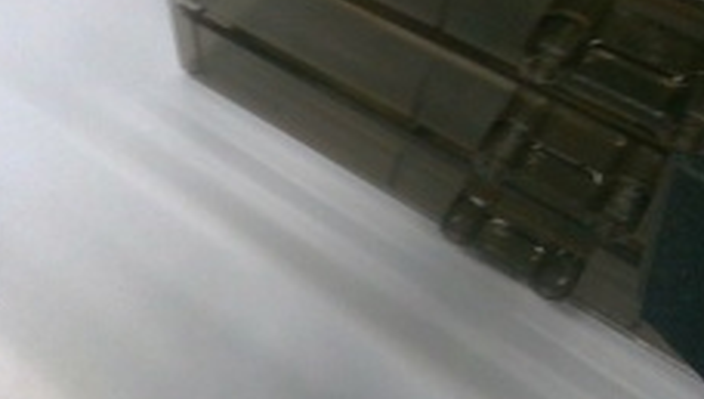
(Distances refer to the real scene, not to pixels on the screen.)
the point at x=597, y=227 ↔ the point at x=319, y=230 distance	7.4 centimetres
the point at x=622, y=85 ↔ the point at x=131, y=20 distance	16.9 centimetres
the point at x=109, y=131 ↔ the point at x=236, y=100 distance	4.3 centimetres
